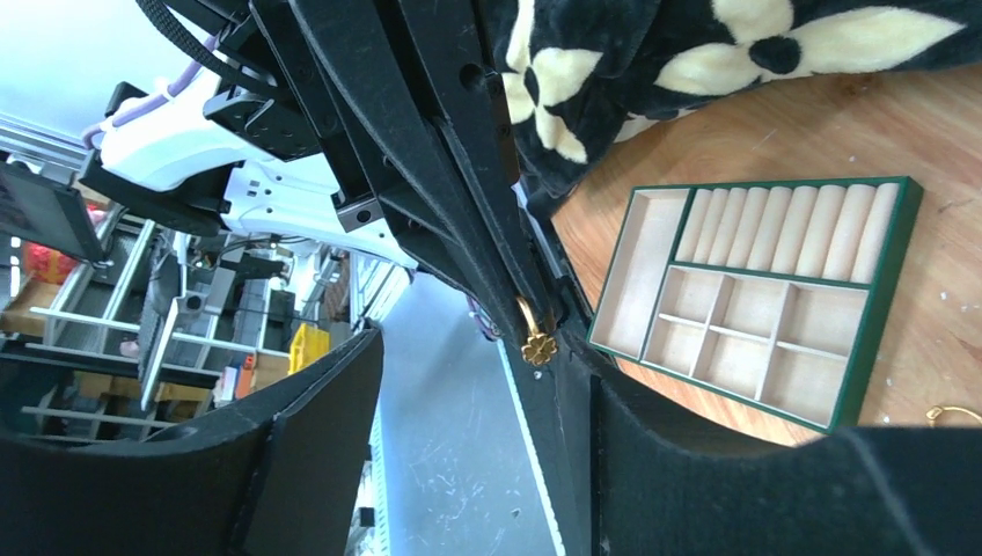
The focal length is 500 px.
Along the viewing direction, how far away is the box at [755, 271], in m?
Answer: 0.344 m or so.
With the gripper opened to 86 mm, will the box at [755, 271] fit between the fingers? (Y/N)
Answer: N
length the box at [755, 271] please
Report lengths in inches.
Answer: My estimate is 8.6 in.
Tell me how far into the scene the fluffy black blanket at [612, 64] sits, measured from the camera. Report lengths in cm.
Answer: It's about 35.8 cm away.
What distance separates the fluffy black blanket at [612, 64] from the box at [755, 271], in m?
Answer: That's roughly 0.178 m.
